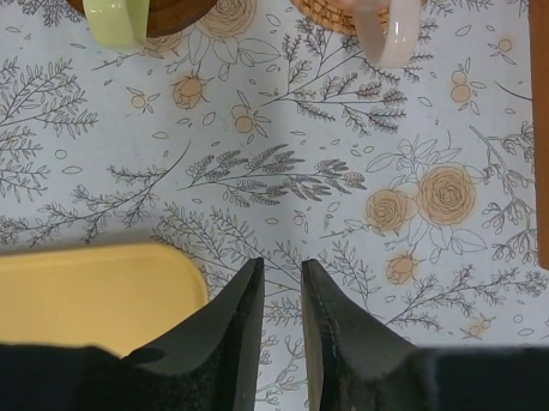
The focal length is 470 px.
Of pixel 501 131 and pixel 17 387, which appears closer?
pixel 17 387

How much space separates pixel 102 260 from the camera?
28.2 cm

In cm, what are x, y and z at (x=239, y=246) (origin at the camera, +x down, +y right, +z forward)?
(2.5, -2.2, 29.1)

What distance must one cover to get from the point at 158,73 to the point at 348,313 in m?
0.224

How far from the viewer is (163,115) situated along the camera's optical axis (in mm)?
282

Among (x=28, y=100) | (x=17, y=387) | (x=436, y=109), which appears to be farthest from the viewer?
(x=436, y=109)

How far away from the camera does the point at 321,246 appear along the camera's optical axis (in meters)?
0.295

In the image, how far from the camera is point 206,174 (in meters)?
0.287

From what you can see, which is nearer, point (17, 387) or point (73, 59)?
point (17, 387)

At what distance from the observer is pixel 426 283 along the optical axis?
302mm

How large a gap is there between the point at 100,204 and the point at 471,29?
255mm

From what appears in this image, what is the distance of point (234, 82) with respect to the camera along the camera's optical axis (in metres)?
0.284

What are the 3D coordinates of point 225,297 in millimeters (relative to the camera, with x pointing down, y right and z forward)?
(22, -11, 110)

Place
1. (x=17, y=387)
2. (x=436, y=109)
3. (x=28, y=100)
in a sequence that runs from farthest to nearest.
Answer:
1. (x=436, y=109)
2. (x=28, y=100)
3. (x=17, y=387)

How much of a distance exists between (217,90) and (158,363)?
233 millimetres

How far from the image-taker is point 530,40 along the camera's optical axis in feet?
0.977

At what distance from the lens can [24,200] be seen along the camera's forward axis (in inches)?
10.98

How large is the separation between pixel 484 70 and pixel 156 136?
0.210 metres

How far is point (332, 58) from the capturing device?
0.288m

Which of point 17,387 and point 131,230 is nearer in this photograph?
point 17,387

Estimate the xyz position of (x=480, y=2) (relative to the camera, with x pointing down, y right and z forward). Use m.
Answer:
(-0.128, 0.130, 0.293)

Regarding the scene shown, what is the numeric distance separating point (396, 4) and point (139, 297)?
0.697ft

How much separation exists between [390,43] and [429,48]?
3.86 inches
